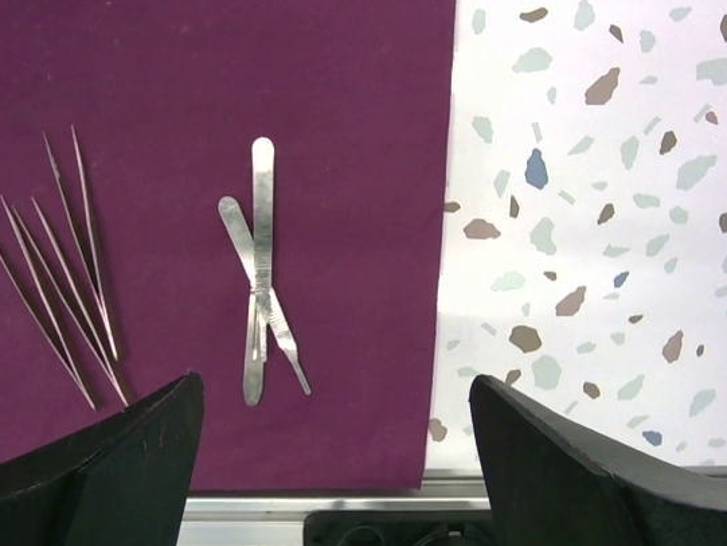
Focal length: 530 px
What is the lateral distance, with direction, from the gripper tips to the thin pointed silver instrument @ column 59, row 353? Answer in a sentence.
Answer:
To line the gripper up with the thin pointed silver instrument @ column 59, row 353, it needs to move 166 millimeters to the left.
Along the approach direction, how far is the thin pointed silver instrument @ column 59, row 353 past the fingertips? Answer in a sentence.
Answer:
Depth-wise, along the approach, the thin pointed silver instrument @ column 59, row 353 lies in front of the fingers by 105 millimeters.
